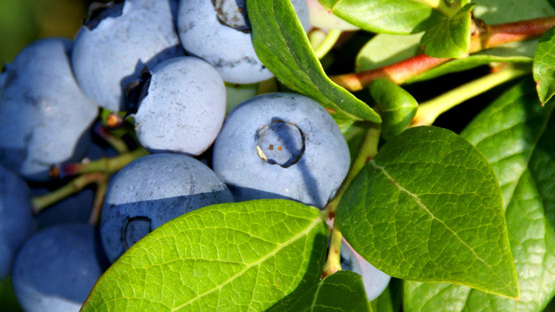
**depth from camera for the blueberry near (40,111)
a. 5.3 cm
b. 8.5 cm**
b. 8.5 cm

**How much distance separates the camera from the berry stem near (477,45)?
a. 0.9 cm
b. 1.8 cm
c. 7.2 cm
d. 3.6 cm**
c. 7.2 cm

